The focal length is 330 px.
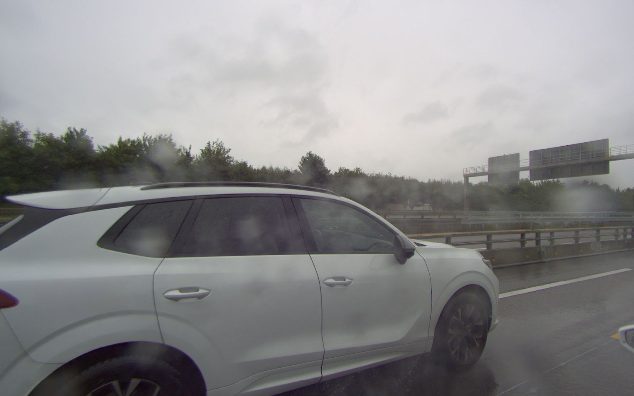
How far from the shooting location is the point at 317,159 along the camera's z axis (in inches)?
1766

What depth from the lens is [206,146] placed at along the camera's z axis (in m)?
38.4

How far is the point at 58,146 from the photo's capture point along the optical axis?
96.3ft

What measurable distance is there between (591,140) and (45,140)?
61195 millimetres

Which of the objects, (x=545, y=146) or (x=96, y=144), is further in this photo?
(x=545, y=146)

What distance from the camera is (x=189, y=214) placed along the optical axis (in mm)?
2009

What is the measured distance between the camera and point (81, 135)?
31.7 m

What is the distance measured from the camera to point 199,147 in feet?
129

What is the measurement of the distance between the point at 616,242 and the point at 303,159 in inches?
1438

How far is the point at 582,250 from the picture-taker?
33.8ft

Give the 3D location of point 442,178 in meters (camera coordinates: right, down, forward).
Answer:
(22.42, -3.78, 59.08)

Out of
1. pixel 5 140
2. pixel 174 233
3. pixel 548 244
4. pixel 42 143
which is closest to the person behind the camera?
pixel 174 233

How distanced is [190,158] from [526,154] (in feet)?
154

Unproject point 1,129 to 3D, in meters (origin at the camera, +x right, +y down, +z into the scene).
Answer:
(-27.33, -5.83, 27.91)

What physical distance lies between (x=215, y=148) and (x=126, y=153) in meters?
8.89

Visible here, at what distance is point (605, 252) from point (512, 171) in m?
44.7

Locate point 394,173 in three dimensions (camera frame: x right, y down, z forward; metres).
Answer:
(13.98, -4.73, 60.33)

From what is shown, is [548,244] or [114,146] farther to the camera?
[114,146]

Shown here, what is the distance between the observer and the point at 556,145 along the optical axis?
4522 centimetres

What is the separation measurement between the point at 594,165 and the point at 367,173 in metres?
29.4

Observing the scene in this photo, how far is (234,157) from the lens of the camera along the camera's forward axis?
4076 cm

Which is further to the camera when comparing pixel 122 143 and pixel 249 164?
pixel 249 164

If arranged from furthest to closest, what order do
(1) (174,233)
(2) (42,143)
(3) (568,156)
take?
(3) (568,156), (2) (42,143), (1) (174,233)
